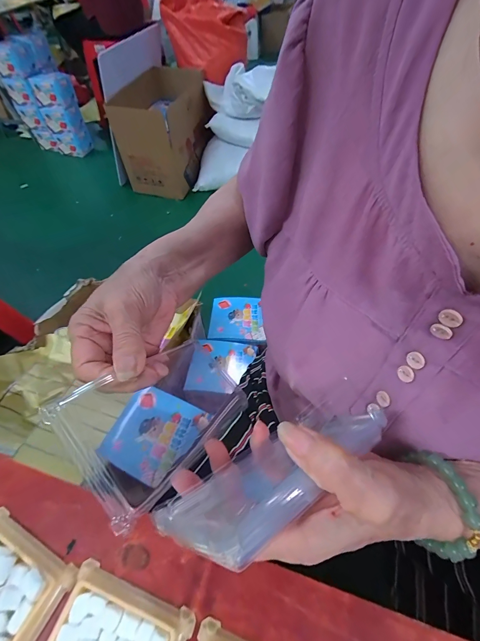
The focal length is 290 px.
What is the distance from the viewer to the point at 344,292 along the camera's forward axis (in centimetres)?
22.7

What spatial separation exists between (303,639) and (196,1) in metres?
2.134

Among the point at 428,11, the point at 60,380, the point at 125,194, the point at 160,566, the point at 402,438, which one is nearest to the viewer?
the point at 428,11

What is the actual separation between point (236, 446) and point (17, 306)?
1.593 metres

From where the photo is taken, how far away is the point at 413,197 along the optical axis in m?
0.165

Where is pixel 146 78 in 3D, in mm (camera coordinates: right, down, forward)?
(-457, -1183, 1439)

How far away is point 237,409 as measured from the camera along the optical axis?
44.5 centimetres

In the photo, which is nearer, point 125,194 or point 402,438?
point 402,438

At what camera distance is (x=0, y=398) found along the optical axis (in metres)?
0.730

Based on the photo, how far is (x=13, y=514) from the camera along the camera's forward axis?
21.6 cm

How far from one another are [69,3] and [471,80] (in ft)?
8.305

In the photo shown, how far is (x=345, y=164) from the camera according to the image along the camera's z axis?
198 millimetres

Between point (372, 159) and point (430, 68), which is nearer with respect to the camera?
point (430, 68)

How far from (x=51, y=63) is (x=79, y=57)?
517 mm

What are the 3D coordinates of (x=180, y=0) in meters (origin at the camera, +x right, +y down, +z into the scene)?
(-0.279, -1.488, 1.368)

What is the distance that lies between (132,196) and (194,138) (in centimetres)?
48.1

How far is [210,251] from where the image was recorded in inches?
12.05

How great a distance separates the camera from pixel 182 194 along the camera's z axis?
5.465ft

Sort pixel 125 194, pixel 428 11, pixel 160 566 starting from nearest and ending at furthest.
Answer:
1. pixel 428 11
2. pixel 160 566
3. pixel 125 194

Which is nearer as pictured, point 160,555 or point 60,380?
point 160,555

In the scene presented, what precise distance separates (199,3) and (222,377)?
5.858ft

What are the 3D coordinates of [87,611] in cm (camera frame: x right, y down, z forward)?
(-9.1, 17.5, 17.6)

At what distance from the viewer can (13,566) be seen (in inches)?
7.36
